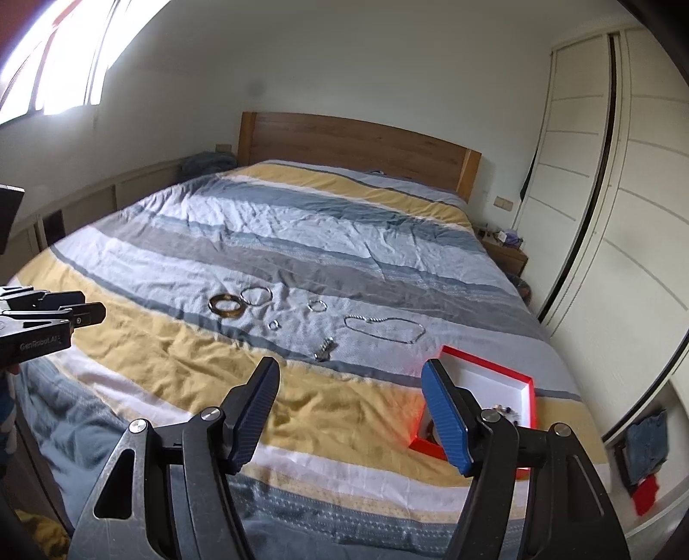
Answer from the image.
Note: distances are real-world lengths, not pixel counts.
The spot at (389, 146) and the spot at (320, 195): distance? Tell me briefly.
My estimate is 76.8 cm.
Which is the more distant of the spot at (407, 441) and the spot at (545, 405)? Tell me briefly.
The spot at (545, 405), by depth.
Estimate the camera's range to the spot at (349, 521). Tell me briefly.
Roughly 21.7 cm.
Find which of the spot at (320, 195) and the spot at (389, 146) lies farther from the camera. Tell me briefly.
The spot at (389, 146) is the farther one.
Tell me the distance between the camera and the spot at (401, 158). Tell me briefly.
Around 173.0 cm.
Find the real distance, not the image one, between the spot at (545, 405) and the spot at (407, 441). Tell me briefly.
Around 32.0 cm, point to point.
